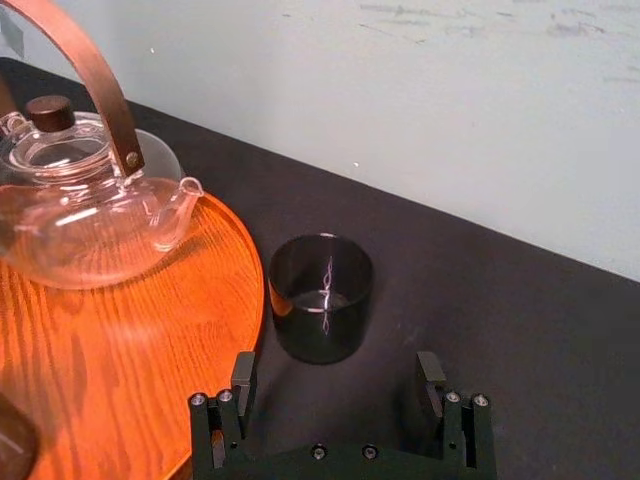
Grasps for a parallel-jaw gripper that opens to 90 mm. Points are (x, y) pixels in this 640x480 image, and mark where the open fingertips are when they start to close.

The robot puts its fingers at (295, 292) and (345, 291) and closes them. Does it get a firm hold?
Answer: No

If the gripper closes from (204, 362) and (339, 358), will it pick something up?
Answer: No

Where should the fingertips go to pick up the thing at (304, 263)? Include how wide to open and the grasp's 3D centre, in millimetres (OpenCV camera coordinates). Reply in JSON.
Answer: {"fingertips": [[255, 297], [385, 301]], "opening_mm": 86, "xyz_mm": [-1, 35, 259]}

